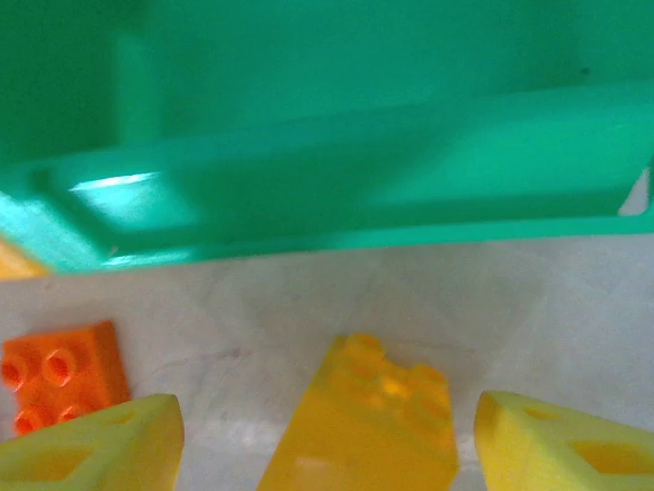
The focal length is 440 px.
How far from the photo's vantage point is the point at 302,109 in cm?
10.5

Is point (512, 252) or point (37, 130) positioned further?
point (512, 252)

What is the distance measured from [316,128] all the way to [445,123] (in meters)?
0.018

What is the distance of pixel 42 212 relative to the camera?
0.235 feet

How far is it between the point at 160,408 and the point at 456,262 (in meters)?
0.072

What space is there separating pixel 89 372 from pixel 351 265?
0.078 m

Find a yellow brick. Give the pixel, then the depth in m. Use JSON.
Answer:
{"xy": [359, 452], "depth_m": 0.082}

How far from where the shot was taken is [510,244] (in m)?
0.103

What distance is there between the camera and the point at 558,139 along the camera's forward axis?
6.0 centimetres

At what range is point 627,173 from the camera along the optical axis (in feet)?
0.208

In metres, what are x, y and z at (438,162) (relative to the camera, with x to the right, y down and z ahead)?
(0.016, -0.012, 0.065)

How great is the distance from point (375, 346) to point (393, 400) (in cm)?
2.0

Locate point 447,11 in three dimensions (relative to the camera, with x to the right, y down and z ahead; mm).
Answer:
(26, -51, 97)

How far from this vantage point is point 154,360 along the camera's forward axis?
0.414 feet

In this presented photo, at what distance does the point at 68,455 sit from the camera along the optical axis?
0.070m

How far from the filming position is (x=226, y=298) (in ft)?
0.391

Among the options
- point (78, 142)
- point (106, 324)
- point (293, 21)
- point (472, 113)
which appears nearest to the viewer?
point (472, 113)

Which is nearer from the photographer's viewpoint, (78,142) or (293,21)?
(78,142)
